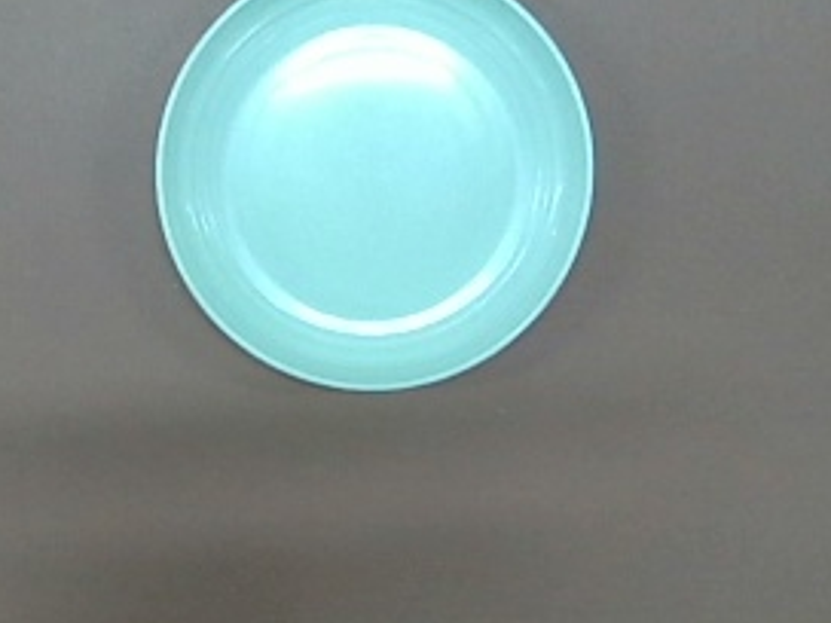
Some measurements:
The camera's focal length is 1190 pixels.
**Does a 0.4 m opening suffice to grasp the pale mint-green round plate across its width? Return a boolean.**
true

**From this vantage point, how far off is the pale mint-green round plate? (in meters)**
Close to 0.557 m.

